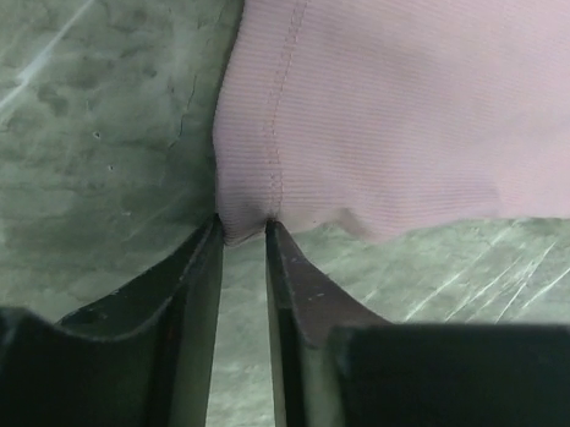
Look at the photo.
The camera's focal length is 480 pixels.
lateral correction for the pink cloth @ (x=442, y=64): right
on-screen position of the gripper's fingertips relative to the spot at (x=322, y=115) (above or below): below
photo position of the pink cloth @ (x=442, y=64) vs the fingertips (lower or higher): higher
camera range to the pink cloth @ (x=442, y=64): 158 millimetres
